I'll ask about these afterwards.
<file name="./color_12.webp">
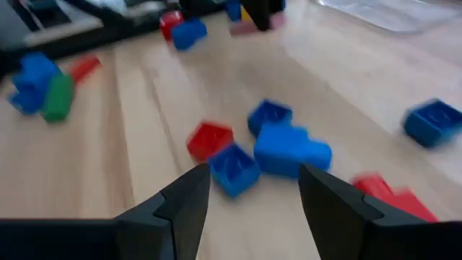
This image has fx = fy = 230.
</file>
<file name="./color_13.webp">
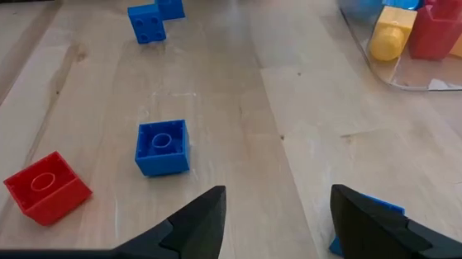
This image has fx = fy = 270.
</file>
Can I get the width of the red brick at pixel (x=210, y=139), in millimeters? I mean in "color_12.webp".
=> 42 millimetres
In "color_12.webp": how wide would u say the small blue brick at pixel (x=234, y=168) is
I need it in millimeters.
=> Maybe 34 millimetres.
